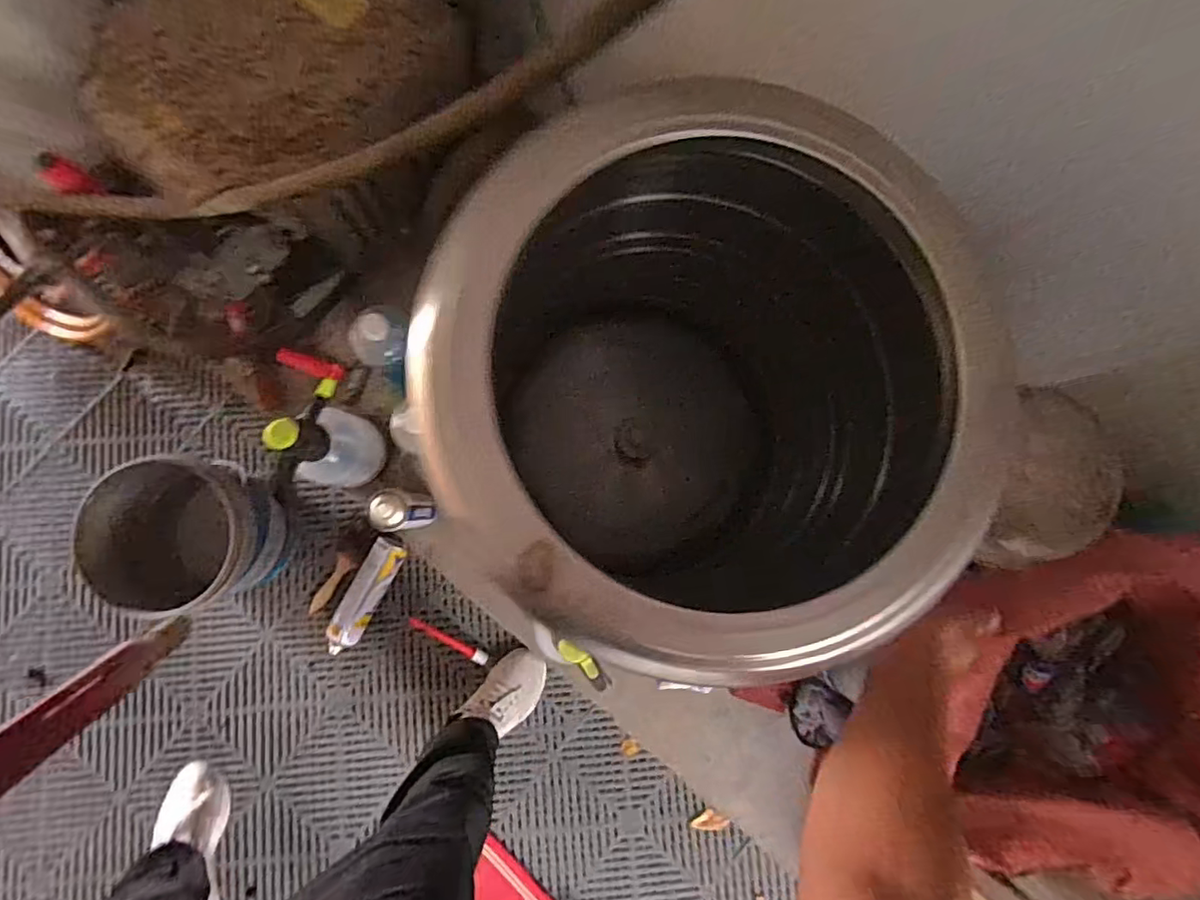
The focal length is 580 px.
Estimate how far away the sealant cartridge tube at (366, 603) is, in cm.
116.4
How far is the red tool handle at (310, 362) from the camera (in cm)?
110.3
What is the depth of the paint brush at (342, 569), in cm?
120.0
